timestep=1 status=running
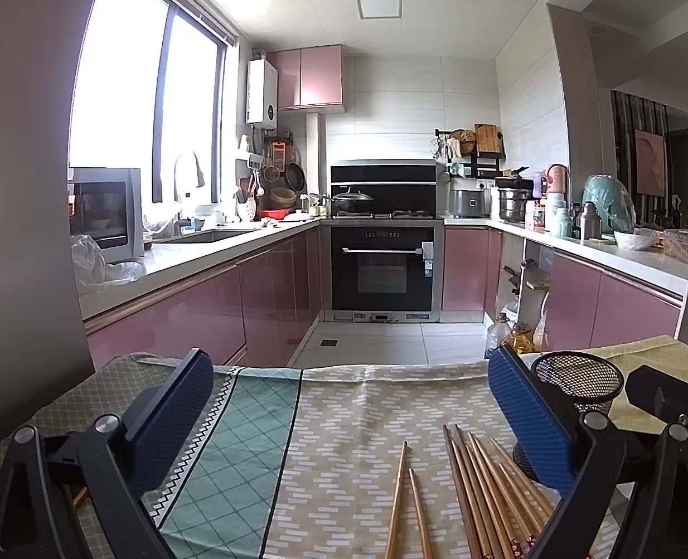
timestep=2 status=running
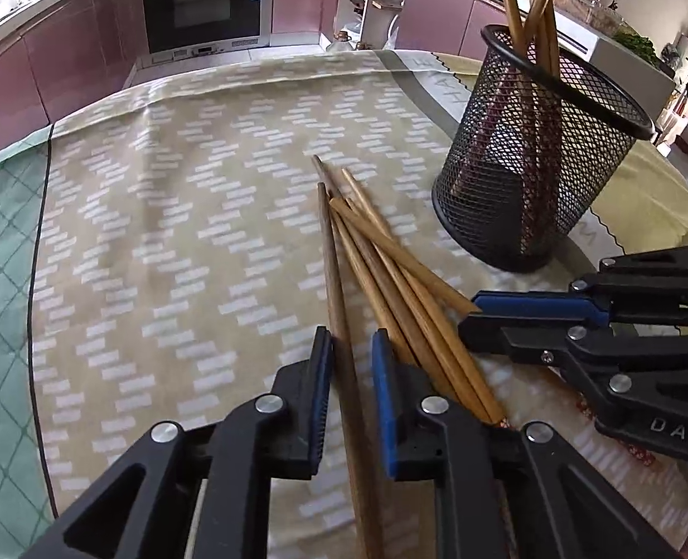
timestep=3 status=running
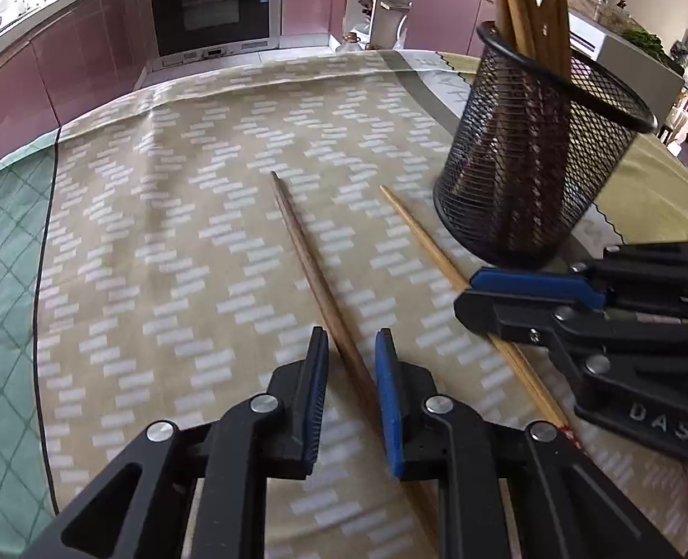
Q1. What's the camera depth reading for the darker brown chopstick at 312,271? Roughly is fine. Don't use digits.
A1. Fifteen centimetres

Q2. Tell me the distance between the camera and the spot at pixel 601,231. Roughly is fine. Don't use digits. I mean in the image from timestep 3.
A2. Eighteen centimetres

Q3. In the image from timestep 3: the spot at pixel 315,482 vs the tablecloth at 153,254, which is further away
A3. The tablecloth at 153,254

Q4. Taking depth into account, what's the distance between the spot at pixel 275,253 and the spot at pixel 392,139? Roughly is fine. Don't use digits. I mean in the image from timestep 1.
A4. One hundred seventy-five centimetres

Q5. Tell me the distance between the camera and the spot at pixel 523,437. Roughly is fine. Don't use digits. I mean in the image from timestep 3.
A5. Seven centimetres

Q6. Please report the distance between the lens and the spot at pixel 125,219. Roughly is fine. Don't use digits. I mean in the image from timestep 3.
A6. Fifteen centimetres

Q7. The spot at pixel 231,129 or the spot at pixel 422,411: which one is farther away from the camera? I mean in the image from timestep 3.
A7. The spot at pixel 231,129

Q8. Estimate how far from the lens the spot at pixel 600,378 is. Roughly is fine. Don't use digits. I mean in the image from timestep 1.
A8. Twenty-three centimetres

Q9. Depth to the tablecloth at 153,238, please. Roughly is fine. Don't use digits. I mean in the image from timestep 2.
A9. Fourteen centimetres

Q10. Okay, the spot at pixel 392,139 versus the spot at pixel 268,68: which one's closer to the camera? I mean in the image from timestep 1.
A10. The spot at pixel 268,68

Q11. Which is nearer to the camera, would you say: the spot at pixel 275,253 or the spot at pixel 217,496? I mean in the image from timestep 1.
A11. The spot at pixel 217,496

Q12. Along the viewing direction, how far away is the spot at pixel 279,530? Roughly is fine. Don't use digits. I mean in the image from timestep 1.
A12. Twenty-one centimetres

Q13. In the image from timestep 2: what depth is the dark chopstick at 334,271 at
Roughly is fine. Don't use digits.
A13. Fifteen centimetres

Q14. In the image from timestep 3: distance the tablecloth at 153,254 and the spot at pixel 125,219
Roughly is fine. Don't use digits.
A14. Three centimetres

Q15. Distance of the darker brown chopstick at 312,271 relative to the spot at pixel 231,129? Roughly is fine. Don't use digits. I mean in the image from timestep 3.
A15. Twelve centimetres

